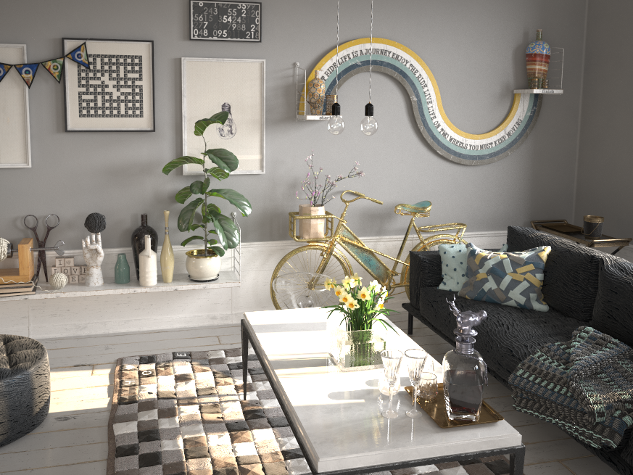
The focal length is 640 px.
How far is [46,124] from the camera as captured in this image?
4107mm

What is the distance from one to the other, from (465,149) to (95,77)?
9.02ft

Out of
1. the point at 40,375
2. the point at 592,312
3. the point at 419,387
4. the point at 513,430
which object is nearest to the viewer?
the point at 513,430

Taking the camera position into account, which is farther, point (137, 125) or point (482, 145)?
point (482, 145)

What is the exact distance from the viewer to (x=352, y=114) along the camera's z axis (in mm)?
4657

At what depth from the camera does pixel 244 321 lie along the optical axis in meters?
3.35

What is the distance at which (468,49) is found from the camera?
4.80 metres

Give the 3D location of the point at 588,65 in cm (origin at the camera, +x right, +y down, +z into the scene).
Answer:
(215, -136, 503)

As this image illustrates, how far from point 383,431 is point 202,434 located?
1234 millimetres

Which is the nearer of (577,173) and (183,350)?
(183,350)

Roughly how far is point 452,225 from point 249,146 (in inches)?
65.1

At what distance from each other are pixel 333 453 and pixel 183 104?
9.41ft

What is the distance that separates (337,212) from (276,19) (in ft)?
4.81

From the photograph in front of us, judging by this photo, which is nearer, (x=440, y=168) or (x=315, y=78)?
(x=315, y=78)

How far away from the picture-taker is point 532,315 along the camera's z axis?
3755 millimetres

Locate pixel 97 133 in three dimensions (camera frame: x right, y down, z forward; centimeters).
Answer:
(-146, -70, 420)

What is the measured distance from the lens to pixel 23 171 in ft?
13.5

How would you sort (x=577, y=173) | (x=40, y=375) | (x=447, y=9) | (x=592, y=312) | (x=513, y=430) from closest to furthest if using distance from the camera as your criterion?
1. (x=513, y=430)
2. (x=40, y=375)
3. (x=592, y=312)
4. (x=447, y=9)
5. (x=577, y=173)

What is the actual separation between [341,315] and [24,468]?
1542 mm

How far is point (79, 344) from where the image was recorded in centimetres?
427

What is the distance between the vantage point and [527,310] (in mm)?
3817

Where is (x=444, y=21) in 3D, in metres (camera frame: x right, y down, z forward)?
(0.95, -1.61, 4.70)

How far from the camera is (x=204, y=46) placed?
14.0ft
